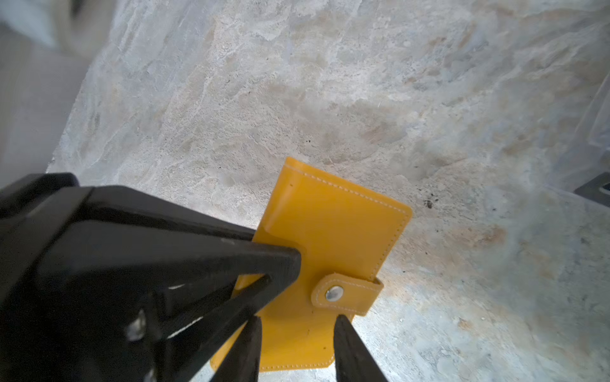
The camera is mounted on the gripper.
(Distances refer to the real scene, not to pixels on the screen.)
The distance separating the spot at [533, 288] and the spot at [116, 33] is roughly 22.9 in.
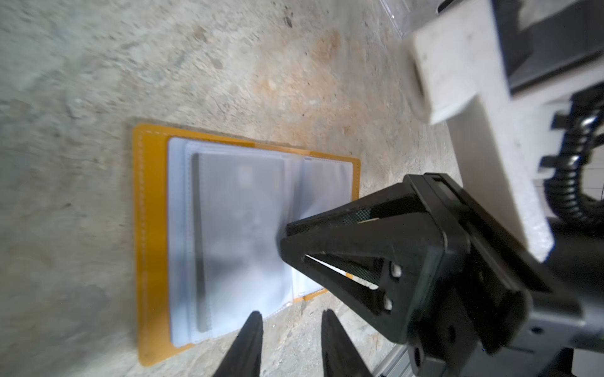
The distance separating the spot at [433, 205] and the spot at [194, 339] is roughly 5.4 in.
